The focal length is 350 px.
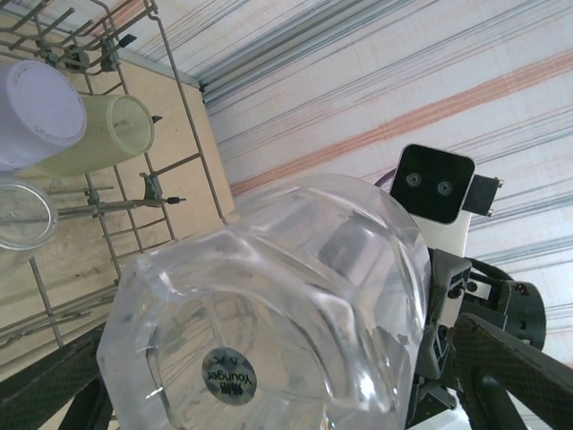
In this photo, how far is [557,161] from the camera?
1.958 ft

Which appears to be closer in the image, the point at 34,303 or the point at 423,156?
the point at 423,156

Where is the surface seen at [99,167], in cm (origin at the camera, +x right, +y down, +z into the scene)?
(-18.8, -4.7, 35.5)

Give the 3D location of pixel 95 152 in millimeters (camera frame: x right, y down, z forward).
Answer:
(-177, -57, 327)

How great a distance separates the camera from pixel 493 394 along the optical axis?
3.11 inches

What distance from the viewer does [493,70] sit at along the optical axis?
618mm

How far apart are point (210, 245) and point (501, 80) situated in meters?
0.713

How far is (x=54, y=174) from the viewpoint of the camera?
0.364m

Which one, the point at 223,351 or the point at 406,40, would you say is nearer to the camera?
the point at 223,351

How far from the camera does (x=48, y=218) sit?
0.274 meters

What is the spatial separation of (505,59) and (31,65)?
2.290 ft

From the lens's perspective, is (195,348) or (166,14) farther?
(166,14)

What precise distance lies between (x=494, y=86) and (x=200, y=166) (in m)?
0.565

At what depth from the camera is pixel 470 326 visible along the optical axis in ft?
0.282

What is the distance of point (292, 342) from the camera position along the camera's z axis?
0.073 meters

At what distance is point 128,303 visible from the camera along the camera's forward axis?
0.256 ft

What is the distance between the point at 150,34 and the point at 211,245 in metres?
0.655
